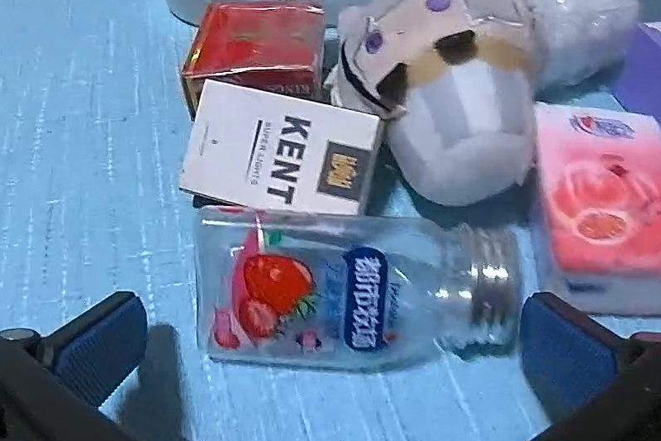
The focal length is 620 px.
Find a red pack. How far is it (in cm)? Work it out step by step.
Position in the image: (258, 51)
Edges: (185, 60), (322, 49)
Span in the image = √((322 - 185)² + (60 - 49)²) = 137 px
Actual span ≈ 4.9 cm
Depth = focal length · actual span / span in the image = 620 · 4.9 / 137 = 22.2 cm
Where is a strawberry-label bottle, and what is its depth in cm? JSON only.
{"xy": [349, 291], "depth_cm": 14.1}
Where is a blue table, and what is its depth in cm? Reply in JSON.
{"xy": [1, 150], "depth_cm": 21.1}
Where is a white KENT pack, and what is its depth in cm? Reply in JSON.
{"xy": [282, 159], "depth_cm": 18.0}
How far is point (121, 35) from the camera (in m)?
0.272
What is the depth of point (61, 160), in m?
0.209
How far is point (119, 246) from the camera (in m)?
0.182
